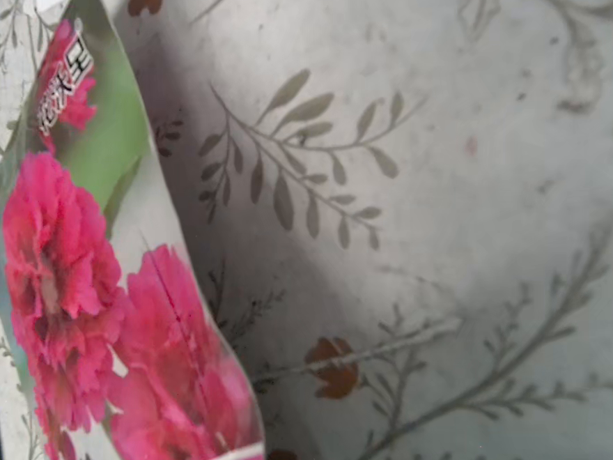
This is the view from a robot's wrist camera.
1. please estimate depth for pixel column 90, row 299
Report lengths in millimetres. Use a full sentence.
The camera sees pixel column 90, row 299 at a depth of 111 mm.
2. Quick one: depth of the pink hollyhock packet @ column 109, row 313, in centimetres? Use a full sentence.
The distance between the lens and the pink hollyhock packet @ column 109, row 313 is 10.8 cm.
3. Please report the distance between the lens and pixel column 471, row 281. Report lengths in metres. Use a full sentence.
In this image, the depth of pixel column 471, row 281 is roughly 0.088 m.
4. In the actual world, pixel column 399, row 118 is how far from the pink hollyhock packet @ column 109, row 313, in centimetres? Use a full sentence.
As the crow flies, pixel column 399, row 118 to the pink hollyhock packet @ column 109, row 313 is 7.7 cm.
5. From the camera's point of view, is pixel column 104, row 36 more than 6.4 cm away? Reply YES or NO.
YES
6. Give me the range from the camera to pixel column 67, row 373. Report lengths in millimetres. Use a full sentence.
Looking through the camera, pixel column 67, row 373 is about 117 mm away.
